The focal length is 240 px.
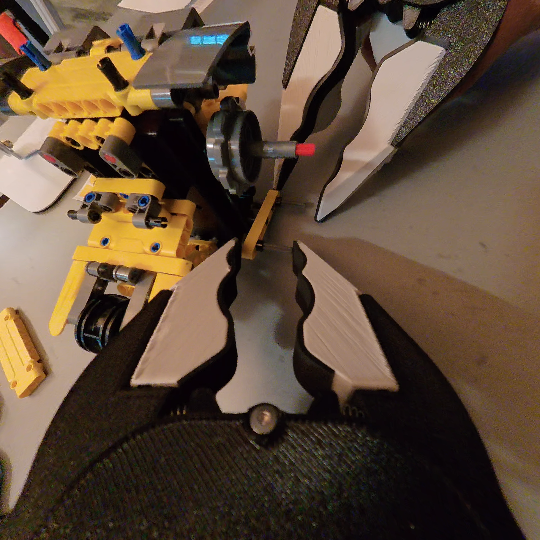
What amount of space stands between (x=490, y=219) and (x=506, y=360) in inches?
3.29

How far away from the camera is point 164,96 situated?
0.262 ft

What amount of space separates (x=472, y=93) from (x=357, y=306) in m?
0.215

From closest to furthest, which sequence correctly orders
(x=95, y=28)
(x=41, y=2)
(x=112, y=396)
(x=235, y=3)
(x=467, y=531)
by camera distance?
(x=467, y=531) < (x=112, y=396) < (x=95, y=28) < (x=41, y=2) < (x=235, y=3)

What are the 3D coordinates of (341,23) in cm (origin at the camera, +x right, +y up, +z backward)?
(3.7, 12.9, -12.4)

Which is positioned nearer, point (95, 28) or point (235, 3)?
point (95, 28)

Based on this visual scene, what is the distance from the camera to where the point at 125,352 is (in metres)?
0.070

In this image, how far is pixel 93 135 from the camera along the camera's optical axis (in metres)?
0.092

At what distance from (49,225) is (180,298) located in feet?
0.907

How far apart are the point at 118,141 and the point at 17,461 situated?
246mm

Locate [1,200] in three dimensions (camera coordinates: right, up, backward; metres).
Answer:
(-0.347, 0.090, -0.306)

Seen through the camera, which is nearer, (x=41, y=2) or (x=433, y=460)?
(x=433, y=460)

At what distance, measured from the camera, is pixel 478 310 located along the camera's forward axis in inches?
5.38

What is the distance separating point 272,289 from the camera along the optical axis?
0.172 metres

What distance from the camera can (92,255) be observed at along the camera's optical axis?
0.125 metres

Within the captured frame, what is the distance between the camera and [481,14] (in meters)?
0.096

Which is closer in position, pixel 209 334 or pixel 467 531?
pixel 467 531

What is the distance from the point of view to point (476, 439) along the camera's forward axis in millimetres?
53

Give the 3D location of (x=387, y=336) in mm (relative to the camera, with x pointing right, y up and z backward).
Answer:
(37, -21, -77)

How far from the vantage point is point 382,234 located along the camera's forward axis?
0.165 metres

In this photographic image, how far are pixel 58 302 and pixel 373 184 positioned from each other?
21.1cm

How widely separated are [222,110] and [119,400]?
10.5 centimetres

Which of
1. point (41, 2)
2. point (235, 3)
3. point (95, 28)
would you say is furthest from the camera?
point (235, 3)
